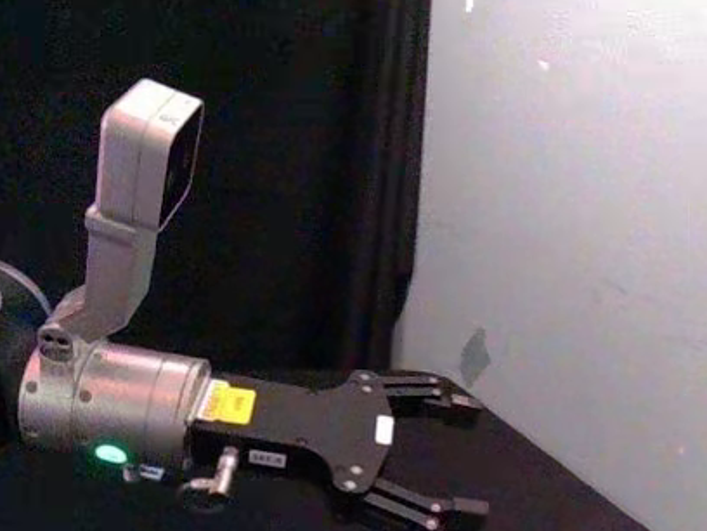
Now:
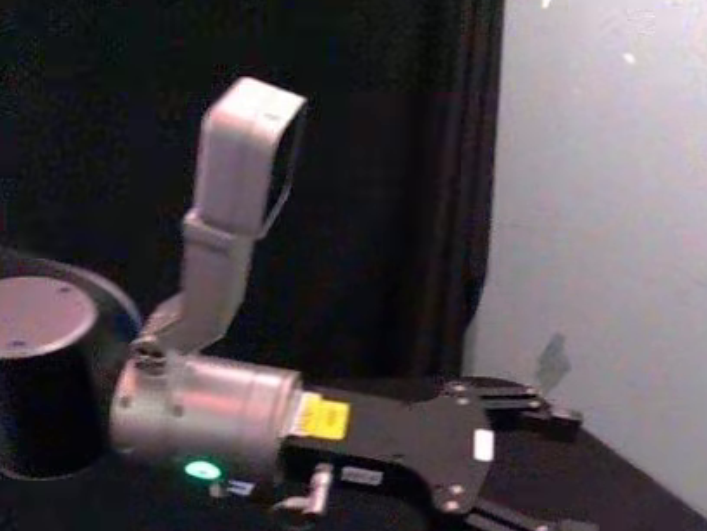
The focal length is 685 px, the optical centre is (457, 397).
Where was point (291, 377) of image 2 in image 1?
[199, 365]
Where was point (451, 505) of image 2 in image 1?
[350, 485]
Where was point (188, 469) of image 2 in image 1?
[97, 452]
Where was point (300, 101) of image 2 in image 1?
[198, 104]
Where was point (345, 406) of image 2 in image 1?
[252, 393]
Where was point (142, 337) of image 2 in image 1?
[49, 324]
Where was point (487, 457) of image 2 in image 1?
[388, 440]
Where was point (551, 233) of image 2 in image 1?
[474, 233]
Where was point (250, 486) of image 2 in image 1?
[160, 470]
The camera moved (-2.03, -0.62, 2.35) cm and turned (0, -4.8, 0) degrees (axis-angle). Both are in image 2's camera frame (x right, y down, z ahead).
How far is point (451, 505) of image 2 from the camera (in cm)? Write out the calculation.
In image 1: (350, 485)
Lens distortion: small
Corrected for the turn = (350, 485) rotated by (0, 4.8, 0) degrees = (408, 484)
Disparity in x = 408 - 451 = -43 px
Pixels from centre = 408 - 457 = -49 px
Depth = (focal length * move right - pixels from centre * move ahead) / disparity = (685 * (-2.03) - (-49) * 2.35) / (-43) = (-1390.55 - (-115.15)) / (-43) = -1275.4 / (-43) = 29.7 cm
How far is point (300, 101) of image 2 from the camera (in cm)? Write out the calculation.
In image 1: (198, 104)
Lens distortion: small
Corrected for the turn = (198, 104) rotated by (0, 4.8, 0) degrees = (262, 112)
Disparity in x = 262 - 300 = -38 px
Pixels from centre = 262 - 457 = -195 px
Depth = (focal length * move right - pixels from centre * move ahead) / disparity = (685 * (-2.03) - (-195) * 2.35) / (-38) = (-1390.55 - (-458.25)) / (-38) = -932.3 / (-38) = 24.5 cm
